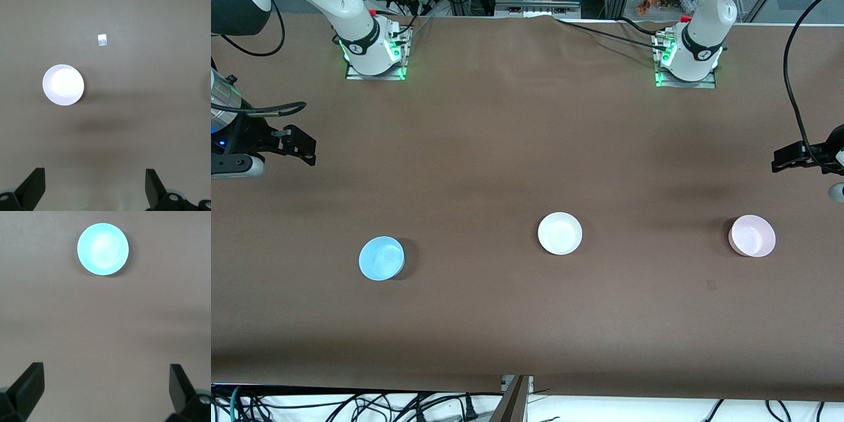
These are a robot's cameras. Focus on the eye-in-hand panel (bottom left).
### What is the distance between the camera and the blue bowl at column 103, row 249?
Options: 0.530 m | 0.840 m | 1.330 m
0.530 m

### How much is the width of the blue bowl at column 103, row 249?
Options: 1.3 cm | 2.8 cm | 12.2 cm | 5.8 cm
12.2 cm

